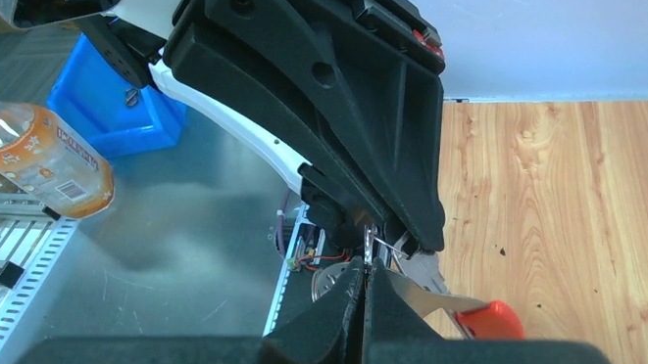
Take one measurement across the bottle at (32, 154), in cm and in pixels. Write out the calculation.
Physical span: about 9.8 cm
Edges: (13, 183), (58, 118)
Apparent span = sqrt((58 - 13)^2 + (183 - 118)^2) = 79 px
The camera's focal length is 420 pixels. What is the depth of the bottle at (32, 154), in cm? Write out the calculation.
Distance = focal length * physical span / apparent span = 420 * 9.8 / 79 = 52.1 cm
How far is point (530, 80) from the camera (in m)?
0.665
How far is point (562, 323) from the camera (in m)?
0.439
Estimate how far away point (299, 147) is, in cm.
16.9
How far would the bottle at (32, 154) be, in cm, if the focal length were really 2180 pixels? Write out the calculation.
Distance = focal length * physical span / apparent span = 2180 * 9.8 / 79 = 270.4 cm
